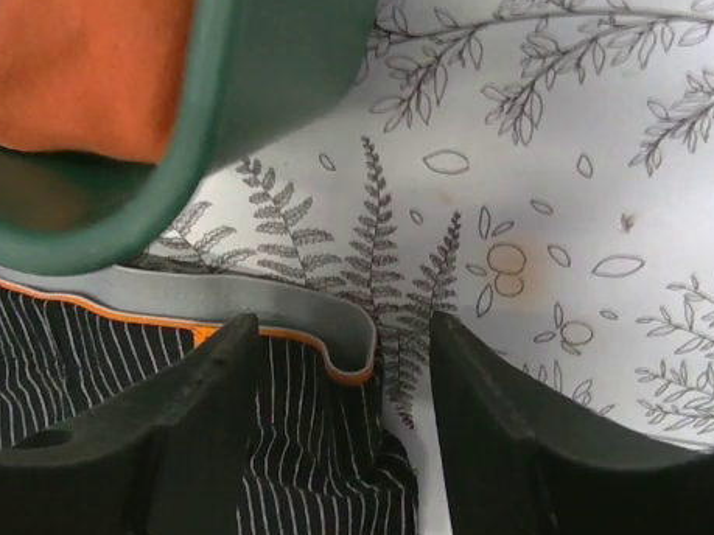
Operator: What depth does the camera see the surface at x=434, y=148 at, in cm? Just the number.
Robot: 14.1
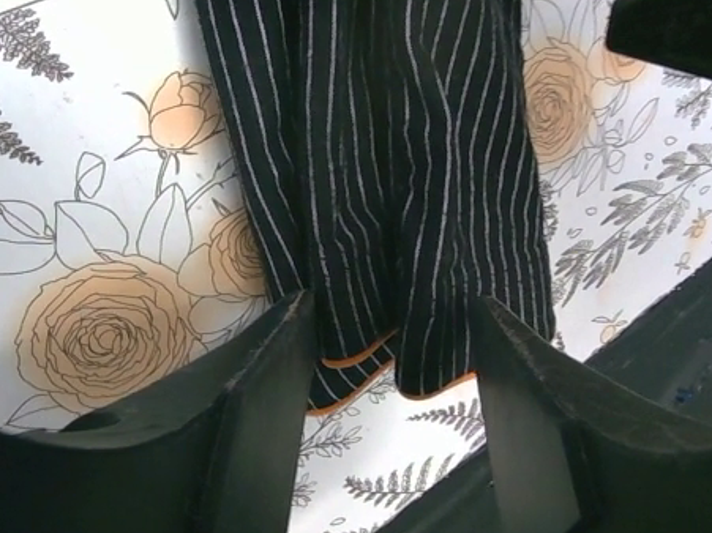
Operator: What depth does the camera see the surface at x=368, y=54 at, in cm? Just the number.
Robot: 14.0
